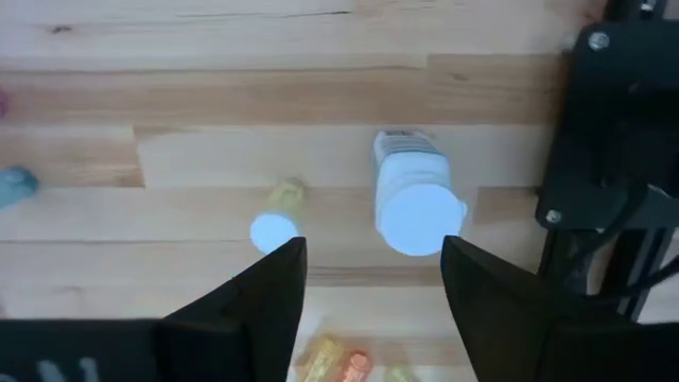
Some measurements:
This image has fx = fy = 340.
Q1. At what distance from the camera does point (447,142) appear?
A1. 231 millimeters.

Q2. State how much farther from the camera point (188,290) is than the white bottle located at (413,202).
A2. 125 millimeters.

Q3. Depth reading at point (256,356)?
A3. 64 millimeters.

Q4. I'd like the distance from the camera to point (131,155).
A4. 235 millimeters.

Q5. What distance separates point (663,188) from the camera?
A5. 168 millimeters.

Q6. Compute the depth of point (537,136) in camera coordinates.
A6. 229 millimeters.

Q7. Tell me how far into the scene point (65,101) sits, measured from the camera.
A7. 220 millimeters.

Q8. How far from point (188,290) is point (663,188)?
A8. 318 millimeters.

